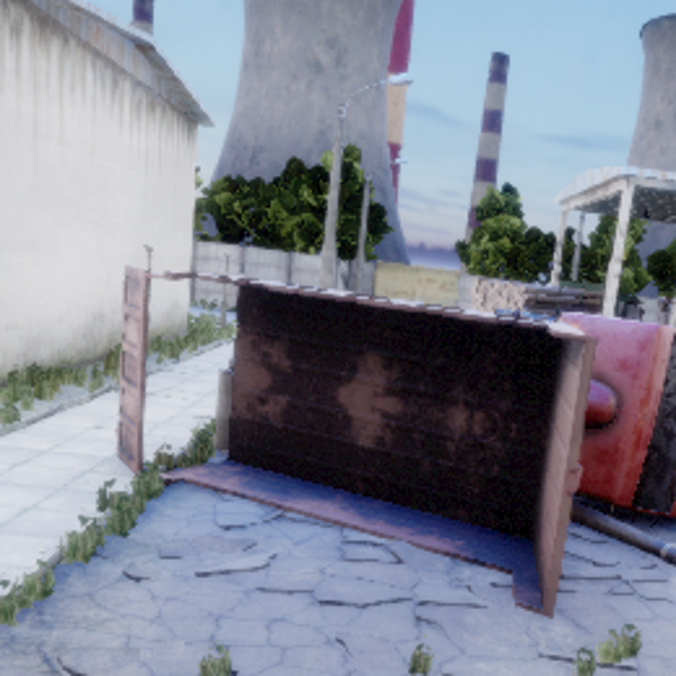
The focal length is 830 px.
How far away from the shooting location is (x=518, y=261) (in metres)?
60.2

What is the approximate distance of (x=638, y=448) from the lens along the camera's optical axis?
39.1 feet

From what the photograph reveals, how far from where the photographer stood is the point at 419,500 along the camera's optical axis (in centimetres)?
1210

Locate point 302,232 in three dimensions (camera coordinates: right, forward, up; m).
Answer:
(-1.77, 53.10, 6.04)

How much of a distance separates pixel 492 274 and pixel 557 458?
57780 mm

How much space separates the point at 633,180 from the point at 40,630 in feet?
94.0

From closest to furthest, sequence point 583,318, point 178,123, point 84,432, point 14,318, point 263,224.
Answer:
point 583,318 < point 84,432 < point 14,318 < point 178,123 < point 263,224

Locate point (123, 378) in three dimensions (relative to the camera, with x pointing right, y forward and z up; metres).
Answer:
(-3.28, 13.75, -0.74)

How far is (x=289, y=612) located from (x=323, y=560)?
1.66 m

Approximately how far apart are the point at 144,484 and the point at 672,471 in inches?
313

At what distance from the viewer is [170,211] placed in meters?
31.0

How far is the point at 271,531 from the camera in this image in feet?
36.1

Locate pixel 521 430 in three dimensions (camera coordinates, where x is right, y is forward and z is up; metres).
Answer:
(2.56, 11.19, -1.30)

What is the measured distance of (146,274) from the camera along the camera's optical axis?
41.0ft

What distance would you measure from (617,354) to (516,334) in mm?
2104

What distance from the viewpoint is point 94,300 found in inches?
954

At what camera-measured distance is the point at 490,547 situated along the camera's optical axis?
34.9 ft

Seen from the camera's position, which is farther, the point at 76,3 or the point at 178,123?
the point at 178,123

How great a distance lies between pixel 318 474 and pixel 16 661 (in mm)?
6525

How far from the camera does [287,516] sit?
37.7ft

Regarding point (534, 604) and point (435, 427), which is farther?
point (435, 427)

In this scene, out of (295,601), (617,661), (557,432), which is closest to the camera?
(617,661)

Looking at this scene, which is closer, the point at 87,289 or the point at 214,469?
the point at 214,469
